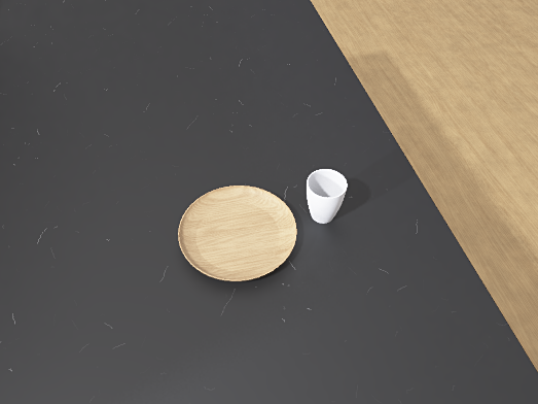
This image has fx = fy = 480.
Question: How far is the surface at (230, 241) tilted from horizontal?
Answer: 0°.

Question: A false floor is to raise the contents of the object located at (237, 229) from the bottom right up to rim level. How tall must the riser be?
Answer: 12mm.

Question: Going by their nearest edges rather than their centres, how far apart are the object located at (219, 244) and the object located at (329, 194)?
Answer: 21mm.

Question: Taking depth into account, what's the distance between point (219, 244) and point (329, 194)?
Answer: 147mm.

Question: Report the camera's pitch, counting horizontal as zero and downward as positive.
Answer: 50°.

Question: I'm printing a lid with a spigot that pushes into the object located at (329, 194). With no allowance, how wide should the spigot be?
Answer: 43mm.

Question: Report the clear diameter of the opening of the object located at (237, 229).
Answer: 135mm.

